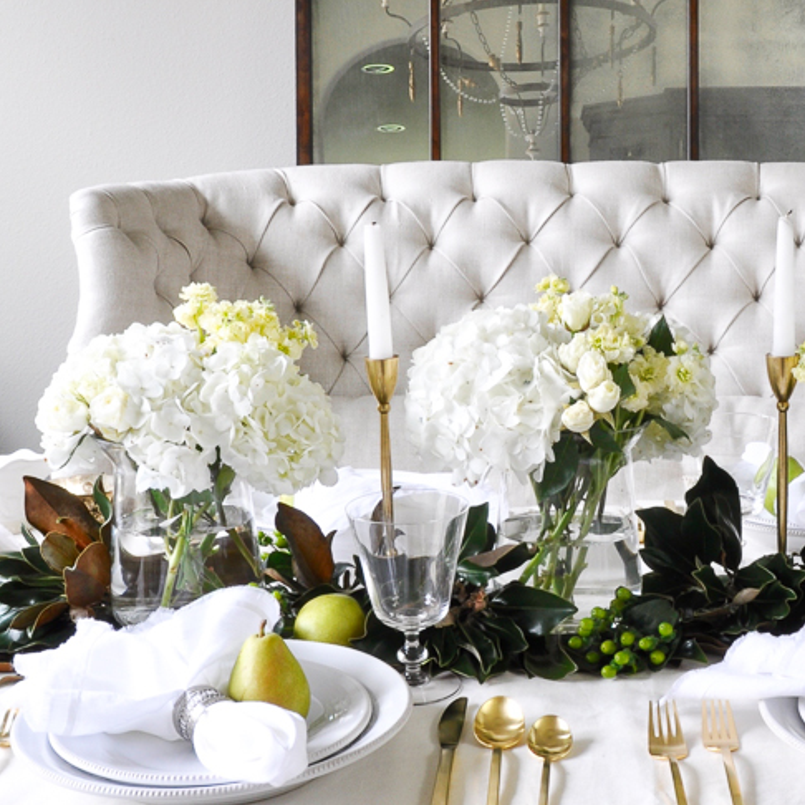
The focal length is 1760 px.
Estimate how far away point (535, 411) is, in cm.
142.9
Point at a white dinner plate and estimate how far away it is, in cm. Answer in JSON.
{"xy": [239, 790], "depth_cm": 119.0}
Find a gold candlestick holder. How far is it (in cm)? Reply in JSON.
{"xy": [782, 439], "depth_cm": 149.8}
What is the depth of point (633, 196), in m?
3.290
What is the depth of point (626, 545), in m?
1.581
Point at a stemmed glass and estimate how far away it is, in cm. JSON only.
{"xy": [413, 575], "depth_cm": 135.4}
